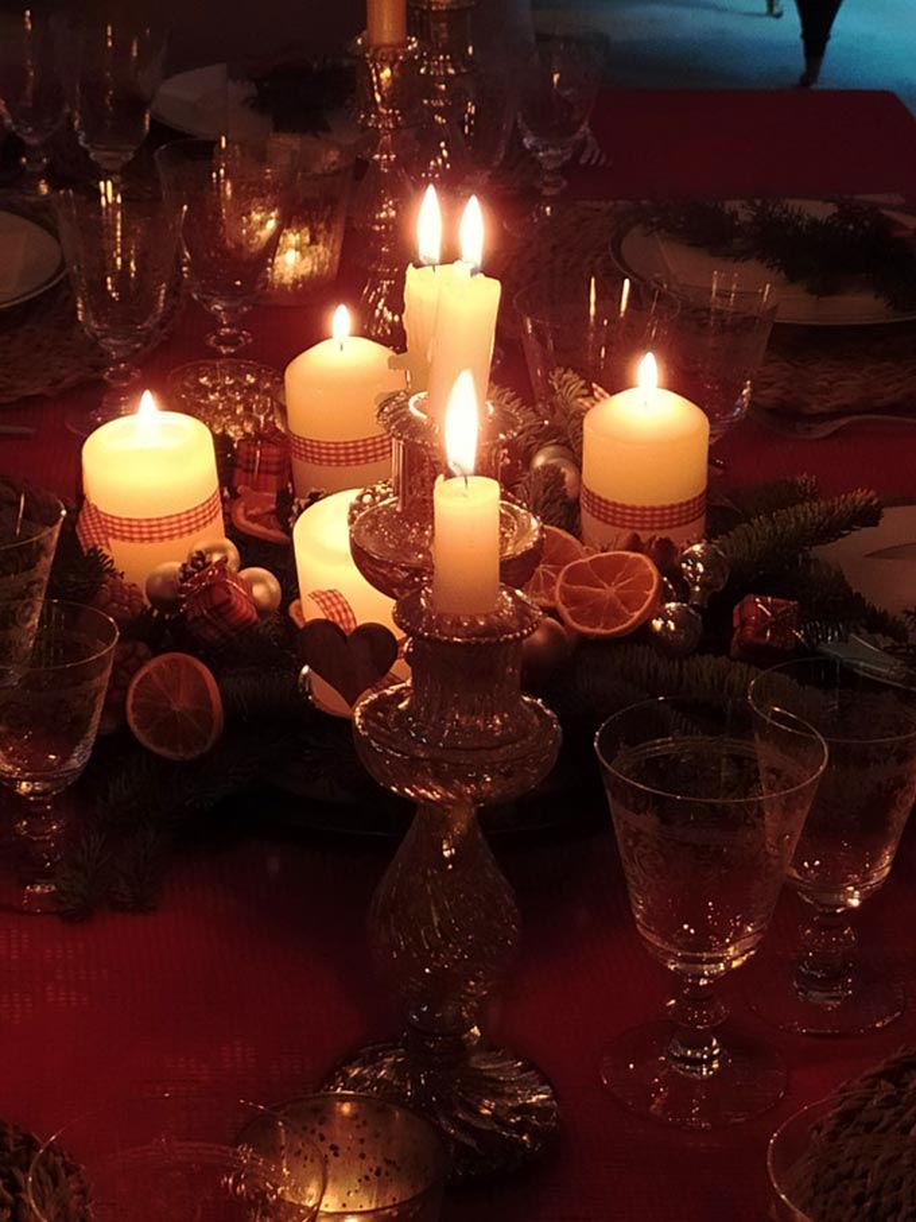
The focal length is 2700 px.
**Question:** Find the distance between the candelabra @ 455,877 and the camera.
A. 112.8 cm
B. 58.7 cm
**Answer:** A

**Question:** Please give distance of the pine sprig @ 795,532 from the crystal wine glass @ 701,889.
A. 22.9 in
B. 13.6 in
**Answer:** B

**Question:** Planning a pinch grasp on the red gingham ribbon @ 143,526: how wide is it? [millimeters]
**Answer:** 13 mm.

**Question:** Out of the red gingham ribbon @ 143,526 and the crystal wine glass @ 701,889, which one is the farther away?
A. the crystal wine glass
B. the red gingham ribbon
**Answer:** B

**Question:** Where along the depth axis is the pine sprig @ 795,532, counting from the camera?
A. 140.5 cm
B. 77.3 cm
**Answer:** A

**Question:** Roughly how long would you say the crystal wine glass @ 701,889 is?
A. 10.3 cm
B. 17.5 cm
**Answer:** B

